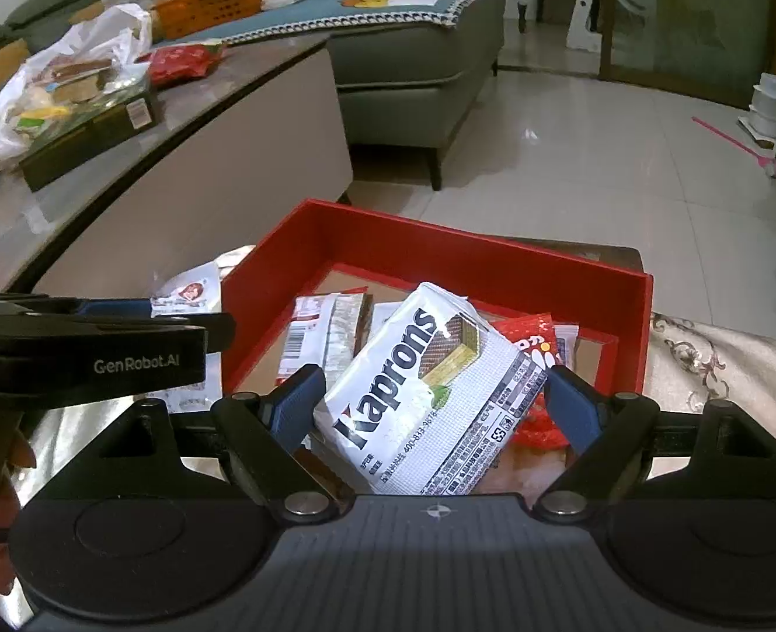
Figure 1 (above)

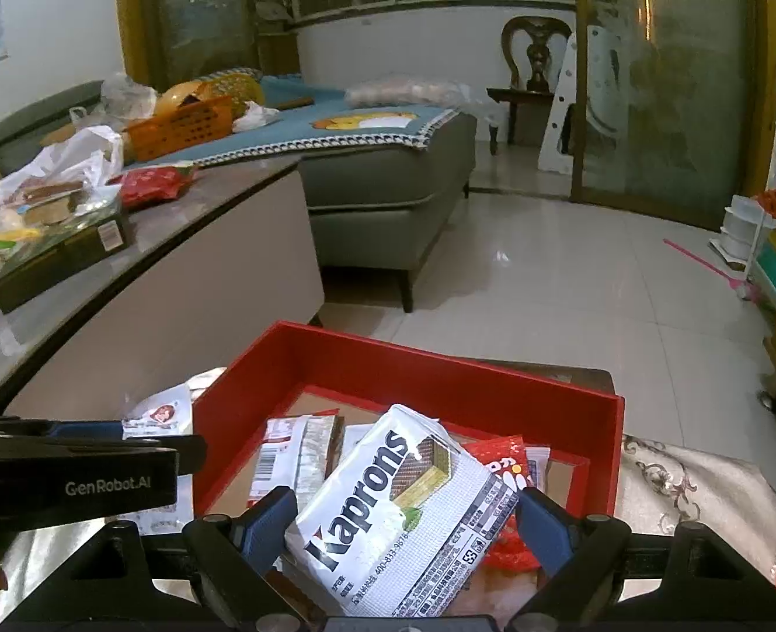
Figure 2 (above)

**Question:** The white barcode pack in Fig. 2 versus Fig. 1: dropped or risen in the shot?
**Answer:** dropped

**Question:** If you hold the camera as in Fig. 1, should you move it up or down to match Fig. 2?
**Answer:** up

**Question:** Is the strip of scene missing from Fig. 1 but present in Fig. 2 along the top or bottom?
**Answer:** top

